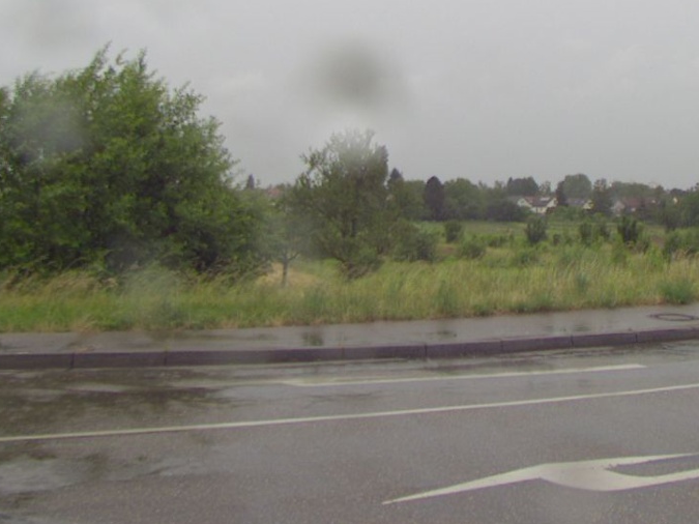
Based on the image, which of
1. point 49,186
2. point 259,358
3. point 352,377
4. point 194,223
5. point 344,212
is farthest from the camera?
point 344,212

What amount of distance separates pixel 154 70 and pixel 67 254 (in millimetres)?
4942

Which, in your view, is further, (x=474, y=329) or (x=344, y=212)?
(x=344, y=212)

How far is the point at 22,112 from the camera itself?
22.8m

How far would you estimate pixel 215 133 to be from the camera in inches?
976

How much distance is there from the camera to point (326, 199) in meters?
47.4

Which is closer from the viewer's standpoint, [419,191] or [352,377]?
[352,377]

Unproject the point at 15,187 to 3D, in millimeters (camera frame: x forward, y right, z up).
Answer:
(22701, -7258, 1562)

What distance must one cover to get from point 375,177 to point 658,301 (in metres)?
36.1

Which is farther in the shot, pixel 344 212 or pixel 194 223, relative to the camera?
pixel 344 212

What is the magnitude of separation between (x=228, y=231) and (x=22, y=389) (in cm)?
1503

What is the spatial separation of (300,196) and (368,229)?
4.62 meters

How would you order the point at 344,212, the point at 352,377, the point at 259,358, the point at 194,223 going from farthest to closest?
1. the point at 344,212
2. the point at 194,223
3. the point at 259,358
4. the point at 352,377

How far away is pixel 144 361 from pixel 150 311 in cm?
267

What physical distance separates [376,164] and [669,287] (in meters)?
33.6

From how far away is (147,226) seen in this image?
22010mm

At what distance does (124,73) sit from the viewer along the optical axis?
79.0 ft

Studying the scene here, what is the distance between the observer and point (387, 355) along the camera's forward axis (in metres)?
12.0

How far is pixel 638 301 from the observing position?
15.9 meters

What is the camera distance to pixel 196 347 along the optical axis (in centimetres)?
1165

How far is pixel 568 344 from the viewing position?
12.7 m

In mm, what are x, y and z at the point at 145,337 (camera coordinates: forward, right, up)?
(12352, -2395, -851)

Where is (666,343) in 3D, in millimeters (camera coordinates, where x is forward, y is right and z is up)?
(13131, 4088, -1002)
